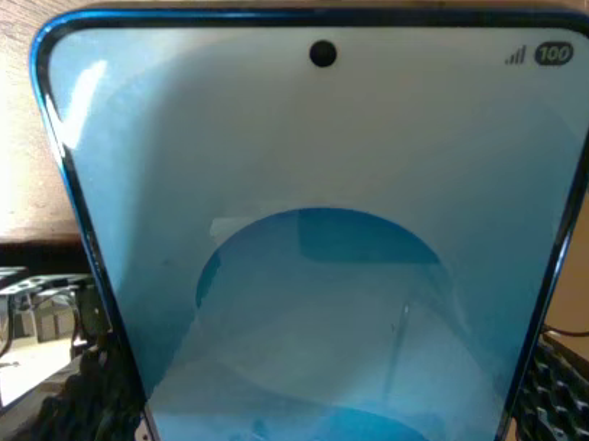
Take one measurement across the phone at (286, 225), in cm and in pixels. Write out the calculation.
Real size: about 7.8 cm
Edges: (81, 225), (572, 225)
Size in pixels = 572 - 81 = 491 px
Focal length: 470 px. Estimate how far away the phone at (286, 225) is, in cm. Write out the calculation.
Depth = focal length * real size / size in pixels = 470 * 7.8 / 491 = 7.5 cm
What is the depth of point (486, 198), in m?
0.072
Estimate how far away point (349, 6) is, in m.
0.061
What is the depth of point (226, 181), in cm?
7.0
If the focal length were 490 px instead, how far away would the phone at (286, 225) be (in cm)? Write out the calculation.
Depth = focal length * real size / size in pixels = 490 * 7.8 / 491 = 7.8 cm
